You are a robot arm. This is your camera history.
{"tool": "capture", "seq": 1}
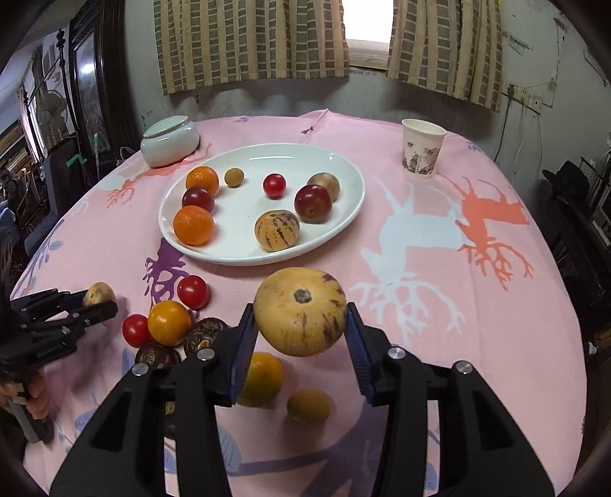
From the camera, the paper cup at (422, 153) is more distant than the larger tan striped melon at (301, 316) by 19.6 centimetres.
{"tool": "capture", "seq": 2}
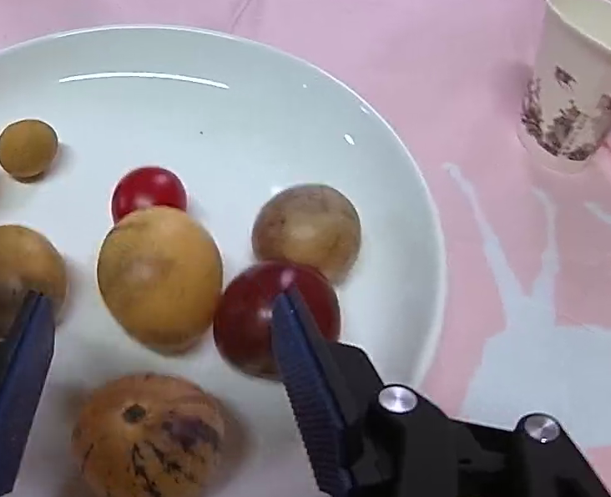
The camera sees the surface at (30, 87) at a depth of 22.7 centimetres.
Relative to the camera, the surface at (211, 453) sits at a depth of 12.8 centimetres.
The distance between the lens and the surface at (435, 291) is 17.2 centimetres.
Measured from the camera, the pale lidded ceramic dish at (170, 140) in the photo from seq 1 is 38.2 centimetres away.
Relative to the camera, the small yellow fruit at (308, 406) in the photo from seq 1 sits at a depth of 12.2 centimetres.
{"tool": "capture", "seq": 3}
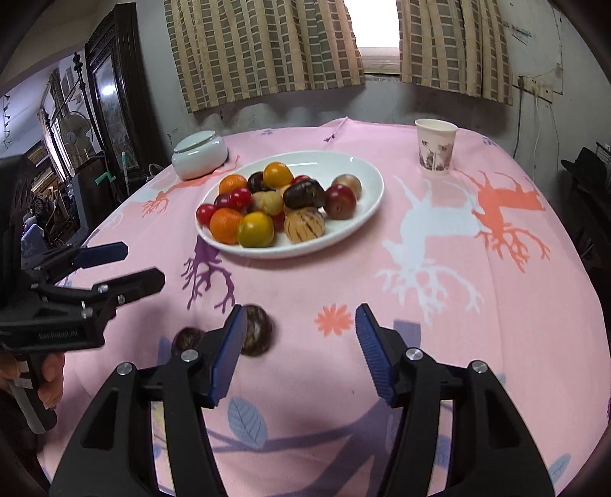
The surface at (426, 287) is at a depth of 19.2 centimetres.
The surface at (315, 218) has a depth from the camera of 22.9 centimetres.
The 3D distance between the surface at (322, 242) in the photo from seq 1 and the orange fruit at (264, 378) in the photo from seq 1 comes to 12.0 centimetres.
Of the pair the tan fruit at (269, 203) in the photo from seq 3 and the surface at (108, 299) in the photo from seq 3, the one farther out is the tan fruit at (269, 203) in the photo from seq 3.
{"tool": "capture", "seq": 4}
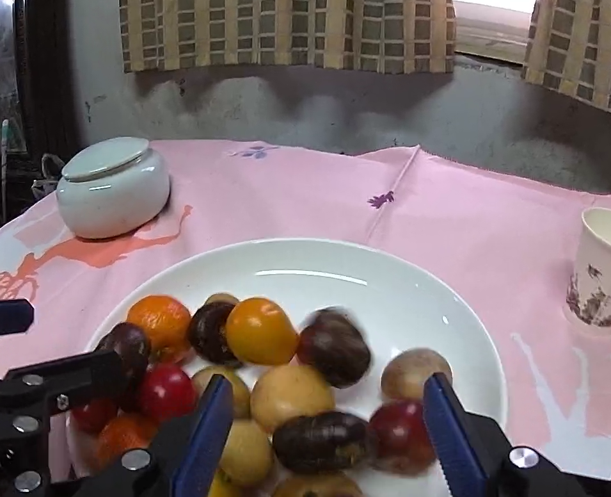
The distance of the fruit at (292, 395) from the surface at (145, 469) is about 12.3 centimetres.
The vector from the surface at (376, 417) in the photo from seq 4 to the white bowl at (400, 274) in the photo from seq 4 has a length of 13.1 centimetres.
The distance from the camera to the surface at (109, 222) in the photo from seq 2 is 20.1 centimetres.
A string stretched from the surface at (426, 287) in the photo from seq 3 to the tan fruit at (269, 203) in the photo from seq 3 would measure 17.5 centimetres.
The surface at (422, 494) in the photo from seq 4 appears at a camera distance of 16.0 centimetres.
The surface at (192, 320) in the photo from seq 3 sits 21.0 centimetres from the camera.
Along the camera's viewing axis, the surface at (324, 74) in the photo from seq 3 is 72.5 centimetres out.
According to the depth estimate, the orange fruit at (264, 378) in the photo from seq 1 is 12.6 centimetres from the camera.
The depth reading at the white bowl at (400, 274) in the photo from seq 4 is 28.1 centimetres.
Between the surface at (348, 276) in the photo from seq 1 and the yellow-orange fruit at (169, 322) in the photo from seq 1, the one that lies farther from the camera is the surface at (348, 276) in the photo from seq 1.
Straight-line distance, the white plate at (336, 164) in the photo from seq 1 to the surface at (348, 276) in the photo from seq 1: 17.6 centimetres.
